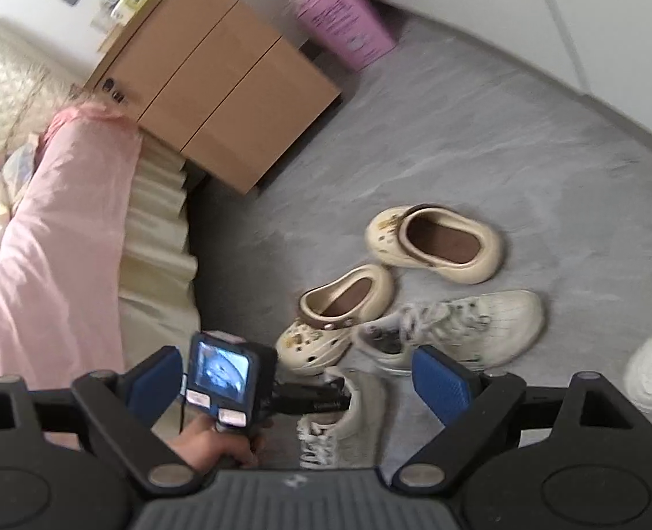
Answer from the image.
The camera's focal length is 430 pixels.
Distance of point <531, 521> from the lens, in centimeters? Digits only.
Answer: 4.6
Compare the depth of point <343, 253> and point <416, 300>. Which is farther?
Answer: point <343, 253>
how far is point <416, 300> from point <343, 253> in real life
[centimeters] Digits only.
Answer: 22.9
